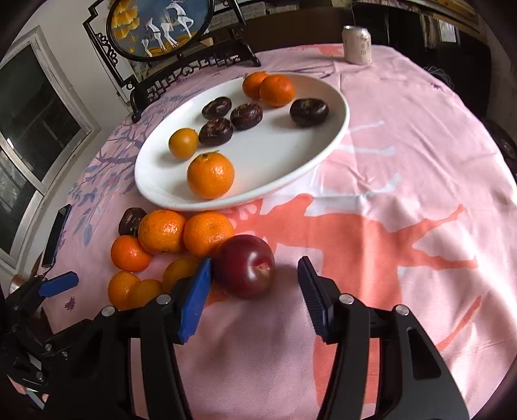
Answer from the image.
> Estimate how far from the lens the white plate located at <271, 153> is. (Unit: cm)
18.8 centimeters
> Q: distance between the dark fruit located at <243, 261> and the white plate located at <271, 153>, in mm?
120 millimeters
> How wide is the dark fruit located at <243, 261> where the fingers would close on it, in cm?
3.7 centimeters
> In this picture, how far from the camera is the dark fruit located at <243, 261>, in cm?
10.6 centimeters
